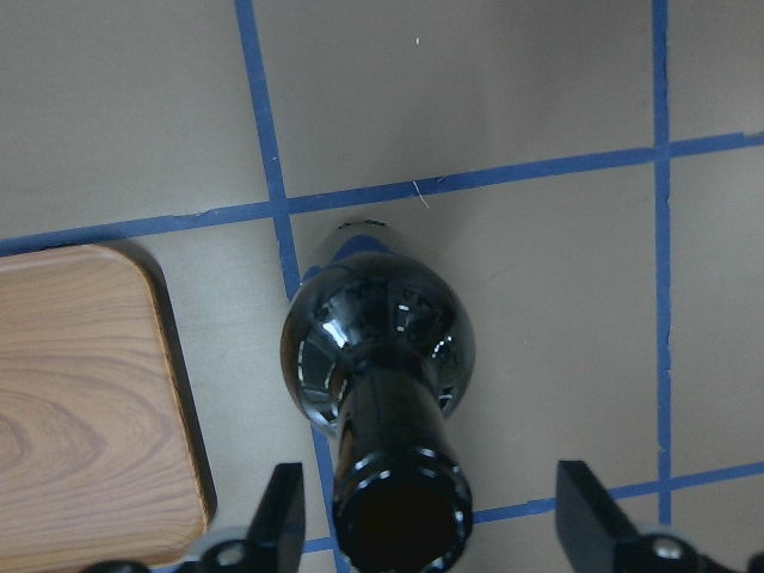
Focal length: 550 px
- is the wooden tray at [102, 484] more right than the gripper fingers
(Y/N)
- N
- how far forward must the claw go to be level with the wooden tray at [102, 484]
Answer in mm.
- 201 mm
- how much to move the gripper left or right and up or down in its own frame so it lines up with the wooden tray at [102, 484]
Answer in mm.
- 203 mm to the left / 96 mm down
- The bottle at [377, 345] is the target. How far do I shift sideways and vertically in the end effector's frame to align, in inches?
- 0.6 in to the left / 1.5 in up
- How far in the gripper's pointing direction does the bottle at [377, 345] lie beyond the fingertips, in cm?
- 1.7 cm
